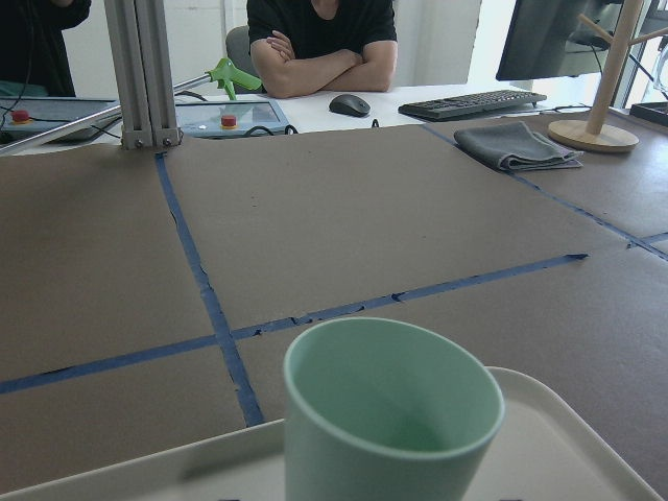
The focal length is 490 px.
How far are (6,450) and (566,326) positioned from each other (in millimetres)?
345

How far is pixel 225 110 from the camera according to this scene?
41.82 inches

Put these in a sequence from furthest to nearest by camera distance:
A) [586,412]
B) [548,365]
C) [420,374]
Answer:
[548,365] → [586,412] → [420,374]

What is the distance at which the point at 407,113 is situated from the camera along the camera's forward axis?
1219mm

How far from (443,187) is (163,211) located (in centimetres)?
30.3

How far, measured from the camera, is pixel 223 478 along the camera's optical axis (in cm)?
22.6

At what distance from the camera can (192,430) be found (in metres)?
0.251

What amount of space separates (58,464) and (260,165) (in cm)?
40.9

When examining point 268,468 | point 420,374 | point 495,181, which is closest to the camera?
point 420,374

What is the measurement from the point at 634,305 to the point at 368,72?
3.866 feet

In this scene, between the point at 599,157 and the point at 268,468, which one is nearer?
the point at 268,468

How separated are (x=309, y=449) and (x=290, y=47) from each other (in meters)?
1.359

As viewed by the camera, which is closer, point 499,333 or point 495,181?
point 499,333

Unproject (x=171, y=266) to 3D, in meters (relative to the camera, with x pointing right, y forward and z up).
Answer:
(-0.128, 0.382, -0.010)

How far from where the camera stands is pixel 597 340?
0.331m

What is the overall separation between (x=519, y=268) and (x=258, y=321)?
0.224m

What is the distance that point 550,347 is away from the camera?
32.3 centimetres

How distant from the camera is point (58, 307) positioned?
33.1 centimetres

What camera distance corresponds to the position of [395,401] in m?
0.194

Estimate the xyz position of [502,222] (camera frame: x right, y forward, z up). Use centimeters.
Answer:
(16.7, 48.2, 3.0)

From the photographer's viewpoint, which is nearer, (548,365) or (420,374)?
(420,374)

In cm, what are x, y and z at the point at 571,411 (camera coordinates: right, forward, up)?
(12.6, 25.8, -8.4)

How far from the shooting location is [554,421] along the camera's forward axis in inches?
10.37
